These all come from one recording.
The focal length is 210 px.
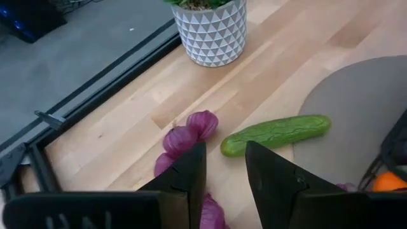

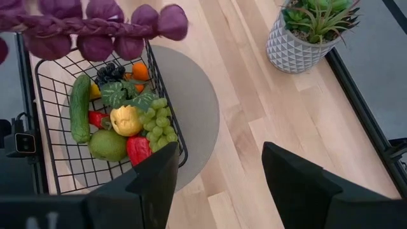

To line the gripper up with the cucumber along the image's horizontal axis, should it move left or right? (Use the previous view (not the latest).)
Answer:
right
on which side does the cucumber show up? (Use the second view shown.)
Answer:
left
